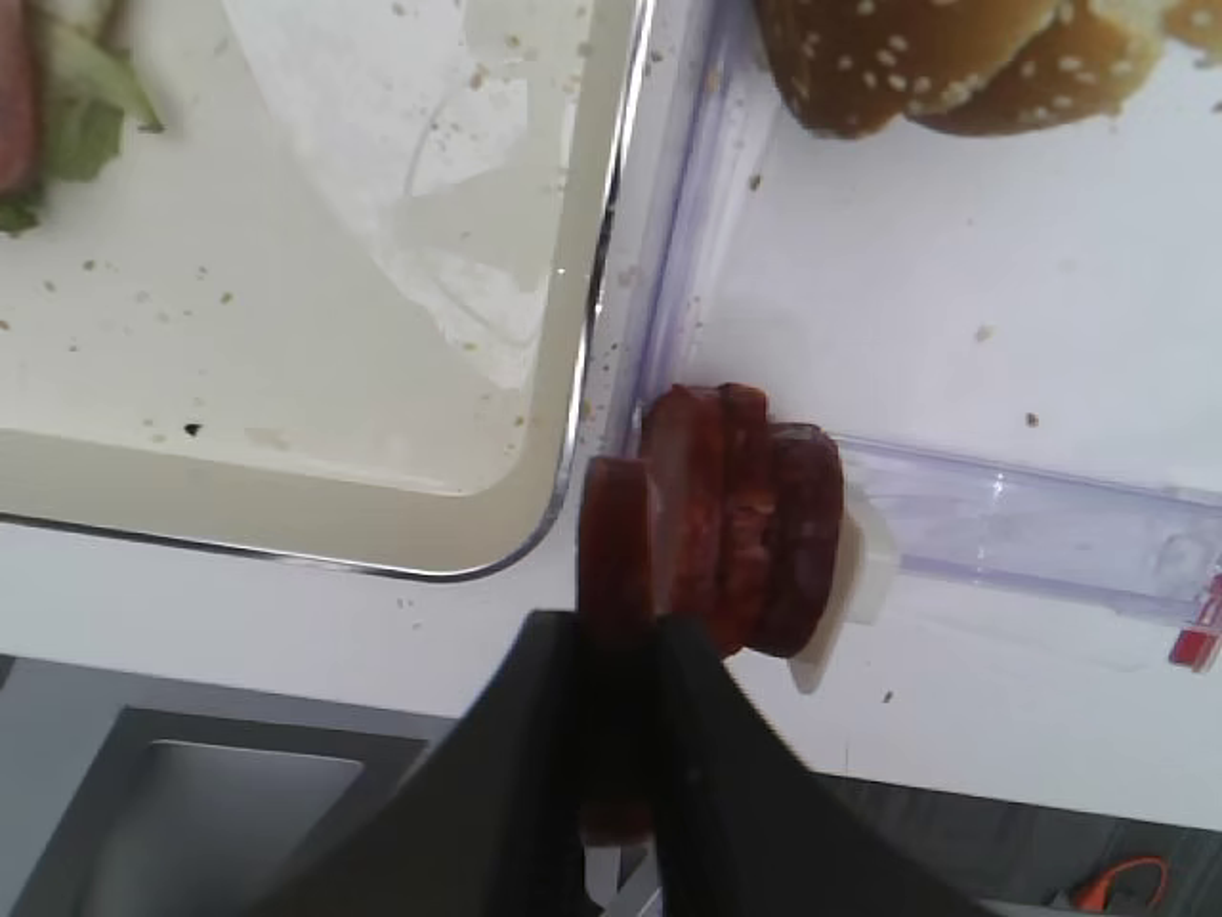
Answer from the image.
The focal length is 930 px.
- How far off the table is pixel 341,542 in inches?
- approximately 0.8 in
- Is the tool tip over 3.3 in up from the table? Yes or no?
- yes
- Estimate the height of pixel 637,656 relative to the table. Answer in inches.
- approximately 5.0 in
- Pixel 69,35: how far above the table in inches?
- approximately 0.7 in
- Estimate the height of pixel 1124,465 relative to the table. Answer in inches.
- approximately 0.0 in
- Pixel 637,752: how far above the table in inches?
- approximately 5.1 in
